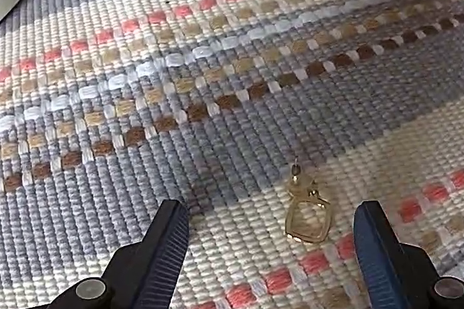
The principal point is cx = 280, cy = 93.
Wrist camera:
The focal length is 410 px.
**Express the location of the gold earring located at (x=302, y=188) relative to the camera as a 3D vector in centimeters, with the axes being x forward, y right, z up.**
13.7, 1.0, -3.0

